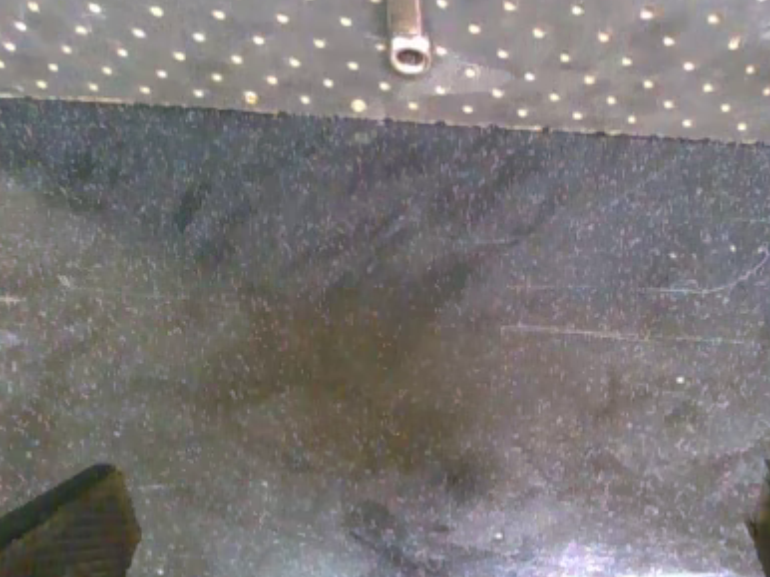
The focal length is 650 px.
How far must you still advance to be level with the pegboard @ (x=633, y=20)? Roughly 0.197 m.
Tell me the up/down offset of the pegboard relative to the end effector's line of sight in the wrist image. 0.048 m up in the wrist view.
Is the pegboard left or right of the robot hand? Right, I think.
